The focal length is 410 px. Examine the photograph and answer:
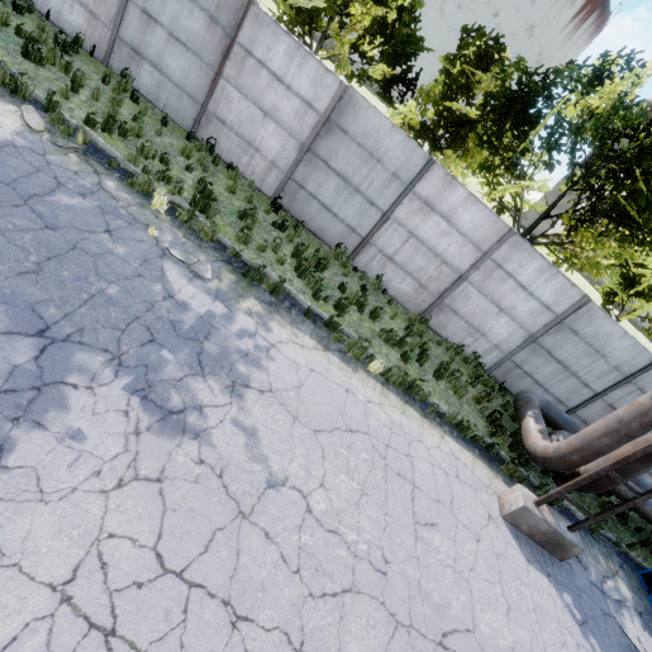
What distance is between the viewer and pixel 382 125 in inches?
415

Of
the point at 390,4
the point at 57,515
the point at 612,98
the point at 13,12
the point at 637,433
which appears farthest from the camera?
the point at 390,4

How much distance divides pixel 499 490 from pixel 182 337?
296 inches

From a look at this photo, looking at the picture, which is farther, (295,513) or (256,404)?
(256,404)

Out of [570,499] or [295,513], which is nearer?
[295,513]

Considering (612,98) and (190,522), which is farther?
(612,98)

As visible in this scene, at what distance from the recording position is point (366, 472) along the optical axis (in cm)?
686

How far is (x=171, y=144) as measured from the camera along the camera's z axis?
35.0 ft

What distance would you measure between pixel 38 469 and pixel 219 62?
1066 cm

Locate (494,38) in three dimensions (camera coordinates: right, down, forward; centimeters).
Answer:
(503, -858, 1218)

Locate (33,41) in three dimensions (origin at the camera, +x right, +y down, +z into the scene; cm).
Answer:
(-638, -620, 896)

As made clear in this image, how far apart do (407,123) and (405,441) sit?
483 inches

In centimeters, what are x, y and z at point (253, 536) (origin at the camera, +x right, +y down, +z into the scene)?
(-89, 258, 495)

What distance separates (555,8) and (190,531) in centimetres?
8141

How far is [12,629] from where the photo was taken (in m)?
3.25

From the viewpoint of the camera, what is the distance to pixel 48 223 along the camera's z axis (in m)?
6.35

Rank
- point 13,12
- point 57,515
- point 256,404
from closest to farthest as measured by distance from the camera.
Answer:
point 57,515 → point 256,404 → point 13,12

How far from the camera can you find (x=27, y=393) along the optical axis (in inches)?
178

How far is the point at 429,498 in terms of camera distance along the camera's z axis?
7.40m

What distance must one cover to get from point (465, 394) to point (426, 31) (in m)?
67.3

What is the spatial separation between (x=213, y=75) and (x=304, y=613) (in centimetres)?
1212

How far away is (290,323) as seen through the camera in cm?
848

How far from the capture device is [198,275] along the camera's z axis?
767 centimetres
